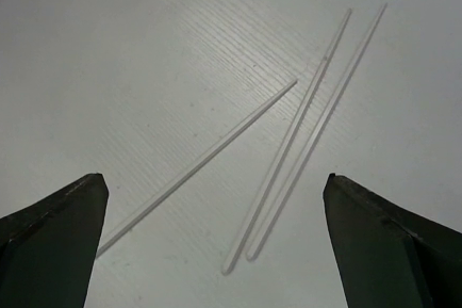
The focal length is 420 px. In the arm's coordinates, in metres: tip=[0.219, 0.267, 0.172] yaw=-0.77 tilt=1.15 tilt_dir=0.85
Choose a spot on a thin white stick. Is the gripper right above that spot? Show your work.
Thin white stick: pixel (248, 225)
Going straight down, the gripper lands at: (241, 220)
Offset right in the picture ~ 0.004 m
Offset up in the picture ~ -0.004 m
Picture right, in the arm's axes = (cos(yaw), sin(yaw)) = (cos(-0.77), sin(-0.77)) = (0.718, -0.696)
Picture up, in the arm's axes = (-sin(yaw), cos(yaw)) = (0.696, 0.718)
Move = offset right * picture right + offset up * picture up = 0.004 * (0.718, -0.696) + (-0.004) * (0.696, 0.718) = (0.000, -0.006) m
New position = tip + move = (0.219, 0.267) + (0.000, -0.006) = (0.219, 0.261) m
Distance to move = sqrt(0.000**2 + (-0.006)**2) = 0.006 m
Lined up (within 0.02 m)? 0.006 < 0.02, so yes
